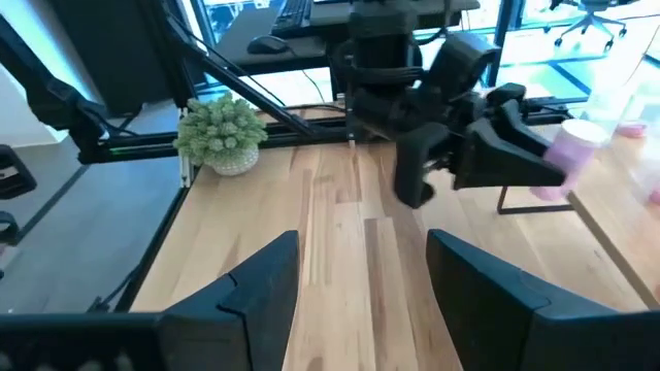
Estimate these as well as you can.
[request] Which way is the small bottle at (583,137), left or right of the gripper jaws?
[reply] It's right for the small bottle at (583,137).
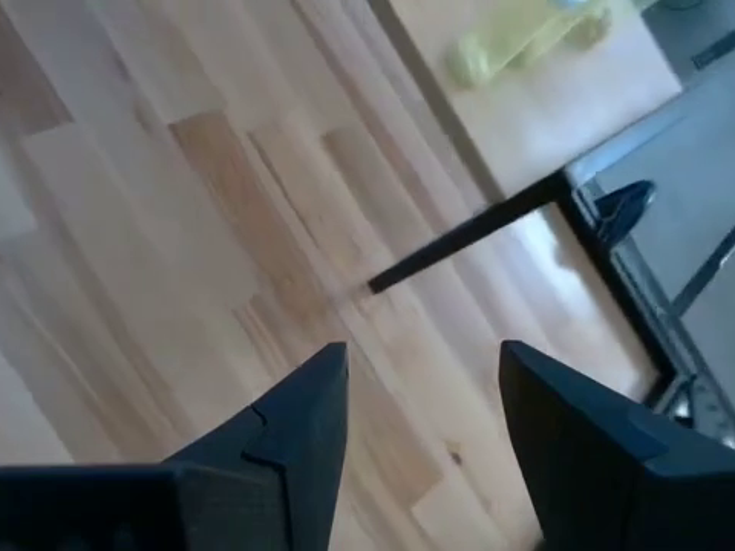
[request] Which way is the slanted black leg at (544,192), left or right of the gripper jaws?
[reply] It's right for the slanted black leg at (544,192).
